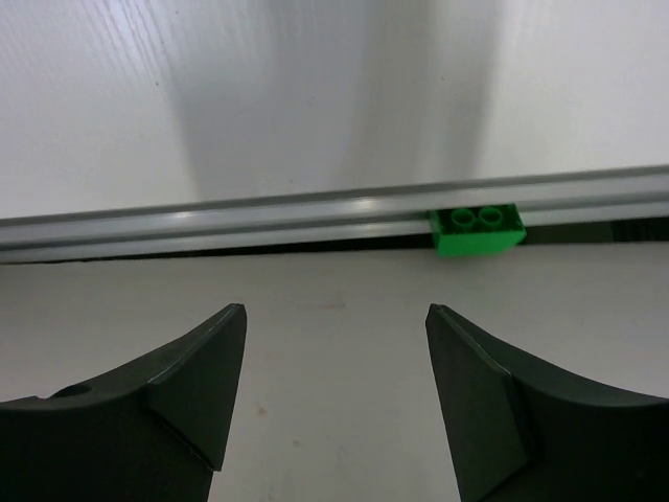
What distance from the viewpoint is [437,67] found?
15.6cm

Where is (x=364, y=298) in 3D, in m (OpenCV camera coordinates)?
(0.011, 0.021, 0.206)

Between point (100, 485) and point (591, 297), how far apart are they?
0.666ft

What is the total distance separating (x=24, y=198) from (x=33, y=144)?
0.033 m

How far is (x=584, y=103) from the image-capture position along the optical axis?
164 millimetres

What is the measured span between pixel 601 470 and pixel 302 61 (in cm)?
15.1

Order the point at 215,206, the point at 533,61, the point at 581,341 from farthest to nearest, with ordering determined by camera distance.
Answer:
the point at 215,206, the point at 581,341, the point at 533,61

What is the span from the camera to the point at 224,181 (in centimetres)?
18.8

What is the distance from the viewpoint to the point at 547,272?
207 millimetres

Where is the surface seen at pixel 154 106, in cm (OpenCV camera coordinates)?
(-7.6, -6.1, 16.5)

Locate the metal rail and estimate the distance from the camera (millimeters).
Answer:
[209,225], 207 millimeters

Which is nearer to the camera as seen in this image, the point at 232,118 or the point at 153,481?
the point at 153,481

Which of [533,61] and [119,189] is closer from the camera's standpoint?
[533,61]

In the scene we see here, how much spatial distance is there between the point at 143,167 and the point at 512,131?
0.531 ft

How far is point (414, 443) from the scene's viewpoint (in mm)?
151

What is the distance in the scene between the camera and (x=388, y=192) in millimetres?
196

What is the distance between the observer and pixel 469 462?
0.341 feet

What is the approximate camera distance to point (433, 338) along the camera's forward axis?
0.468 ft
